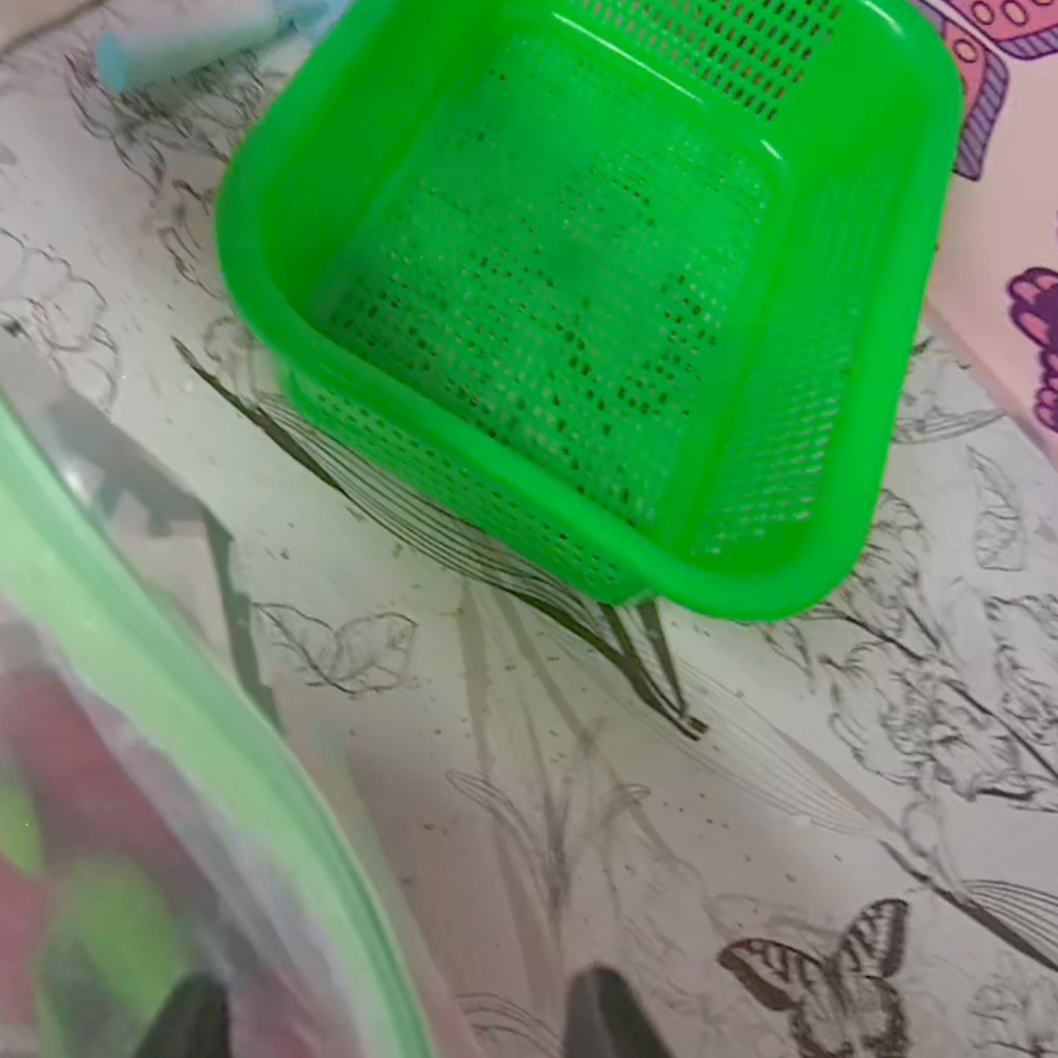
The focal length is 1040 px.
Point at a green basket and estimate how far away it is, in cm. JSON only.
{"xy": [580, 211], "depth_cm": 54.9}
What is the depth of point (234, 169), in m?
0.386
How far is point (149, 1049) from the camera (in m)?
0.083
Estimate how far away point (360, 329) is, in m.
0.479
